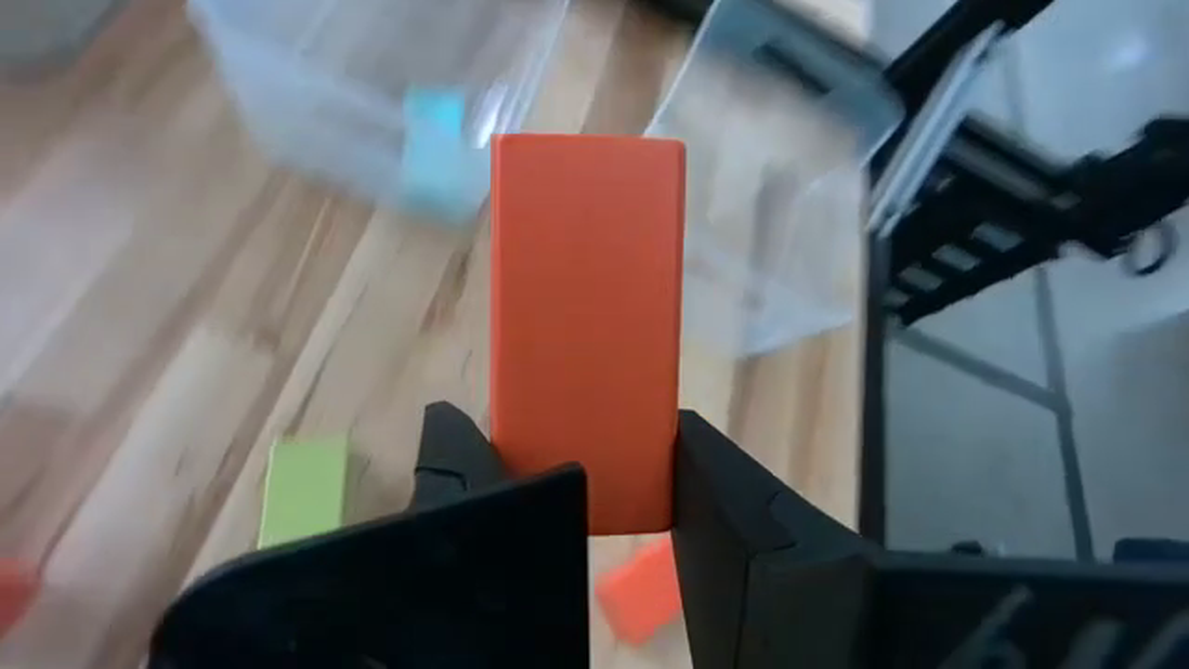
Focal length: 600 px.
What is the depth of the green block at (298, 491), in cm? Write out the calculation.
Actual size ≈ 2.9 cm
Edge pixels: (266, 489), (344, 495)
Apparent size = √((344 − 266)² + (495 − 489)²) = 78 px
Depth = focal length × actual size / apparent size = 600 × 2.9 / 78 = 22.3 cm
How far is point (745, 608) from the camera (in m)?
0.063
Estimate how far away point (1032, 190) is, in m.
0.538
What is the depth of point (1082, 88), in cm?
263.1
